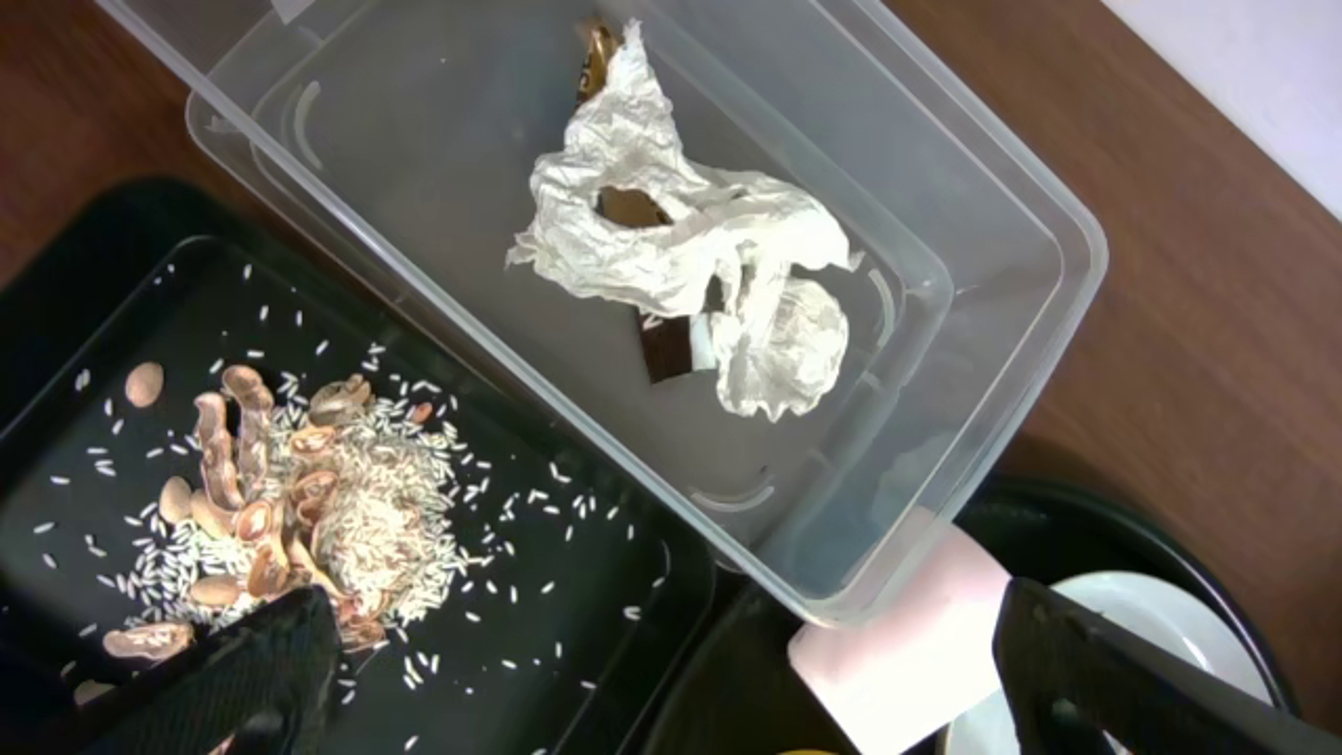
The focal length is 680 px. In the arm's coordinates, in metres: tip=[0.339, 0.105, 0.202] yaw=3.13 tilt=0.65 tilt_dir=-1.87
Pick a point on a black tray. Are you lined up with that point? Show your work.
Black tray: at (133, 294)
Spot straight below the gripper: (568, 531)
Error right in the image ≈ -0.178 m
Error up in the image ≈ 0.094 m
Image right, in the arm's axes = (cos(yaw), sin(yaw)) = (cos(3.13), sin(3.13)) = (-1.000, 0.012)
Image up, in the arm's axes = (-sin(yaw), cos(yaw)) = (-0.012, -1.000)
Move = error right × image right + error up × image up = -0.178 × (-1.000, 0.012) + 0.094 × (-0.012, -1.000) = (0.177, -0.096) m
Goal = tip + move = (0.339, 0.105) + (0.177, -0.096) = (0.516, 0.009) m
Distance to move = √(0.177² + (-0.096)²) = 0.201 m
Lined up (within 0.02 m)? 0.201 ≥ 0.02, so no
